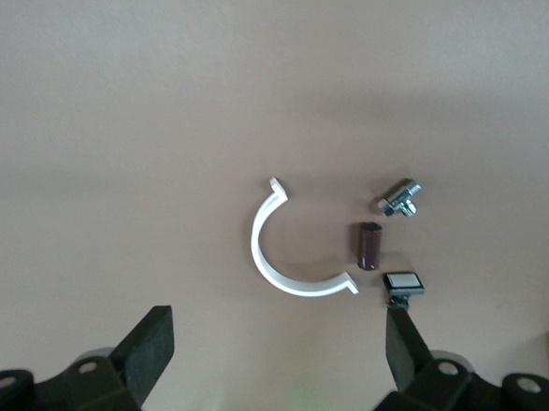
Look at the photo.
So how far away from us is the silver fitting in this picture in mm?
470 millimetres
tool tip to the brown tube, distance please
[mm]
326 millimetres
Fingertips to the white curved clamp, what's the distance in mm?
355 millimetres
